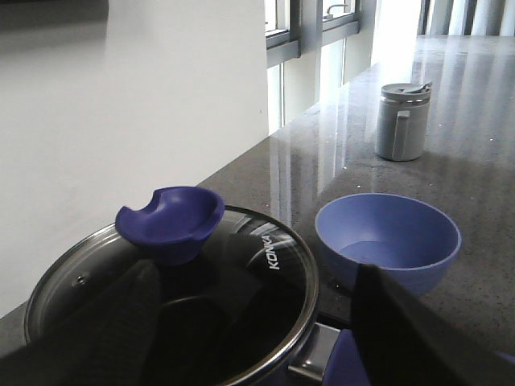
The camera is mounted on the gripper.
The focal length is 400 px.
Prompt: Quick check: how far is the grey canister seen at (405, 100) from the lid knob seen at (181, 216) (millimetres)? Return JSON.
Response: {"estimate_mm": 557}

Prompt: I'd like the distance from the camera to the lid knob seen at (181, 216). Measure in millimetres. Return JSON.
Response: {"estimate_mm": 236}

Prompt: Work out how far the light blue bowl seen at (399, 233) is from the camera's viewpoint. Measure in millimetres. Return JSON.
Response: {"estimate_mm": 484}

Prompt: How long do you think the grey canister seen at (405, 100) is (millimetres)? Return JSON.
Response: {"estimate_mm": 143}

